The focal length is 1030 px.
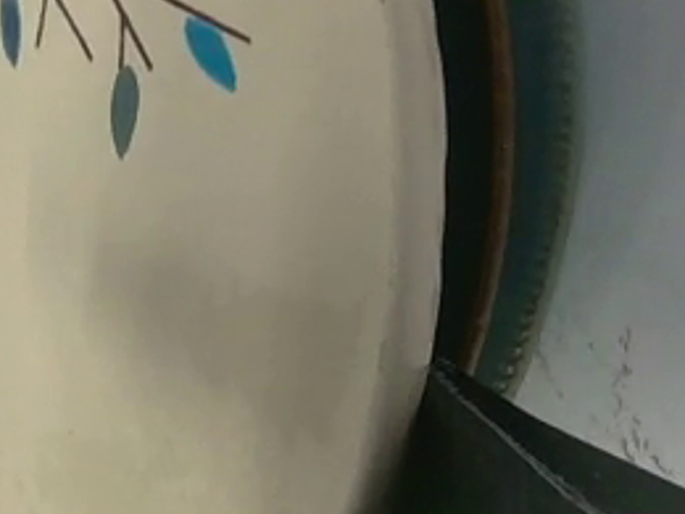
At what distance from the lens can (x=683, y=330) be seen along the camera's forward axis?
6.75 inches

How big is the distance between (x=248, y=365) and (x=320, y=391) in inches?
0.56

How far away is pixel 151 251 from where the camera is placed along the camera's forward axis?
0.505 feet

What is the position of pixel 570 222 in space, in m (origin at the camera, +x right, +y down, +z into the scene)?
(0.036, -0.006, 0.178)

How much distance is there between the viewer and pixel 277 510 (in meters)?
0.14

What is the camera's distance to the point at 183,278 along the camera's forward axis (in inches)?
5.88

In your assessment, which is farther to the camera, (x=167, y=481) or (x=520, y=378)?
(x=520, y=378)

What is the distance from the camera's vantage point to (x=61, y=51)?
16.6 cm

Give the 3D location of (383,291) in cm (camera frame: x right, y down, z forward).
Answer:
(0.4, 0.4, 12.2)

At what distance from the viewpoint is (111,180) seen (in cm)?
15.9

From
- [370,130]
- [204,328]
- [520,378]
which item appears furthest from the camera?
[520,378]

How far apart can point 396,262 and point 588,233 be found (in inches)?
2.56

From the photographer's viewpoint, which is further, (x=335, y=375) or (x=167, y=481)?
(x=167, y=481)

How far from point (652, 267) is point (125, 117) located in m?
0.09

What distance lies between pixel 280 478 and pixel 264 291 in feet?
0.08

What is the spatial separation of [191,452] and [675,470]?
0.256 feet

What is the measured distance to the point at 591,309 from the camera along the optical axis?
17.9 centimetres

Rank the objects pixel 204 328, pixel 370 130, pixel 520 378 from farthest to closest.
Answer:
pixel 520 378 → pixel 204 328 → pixel 370 130

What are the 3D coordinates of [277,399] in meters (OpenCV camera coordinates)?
(-0.009, 0.019, 0.136)

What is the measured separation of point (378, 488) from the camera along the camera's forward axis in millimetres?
129

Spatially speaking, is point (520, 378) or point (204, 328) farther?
point (520, 378)

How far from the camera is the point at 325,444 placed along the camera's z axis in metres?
0.13

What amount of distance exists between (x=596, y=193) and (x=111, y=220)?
7.8 cm
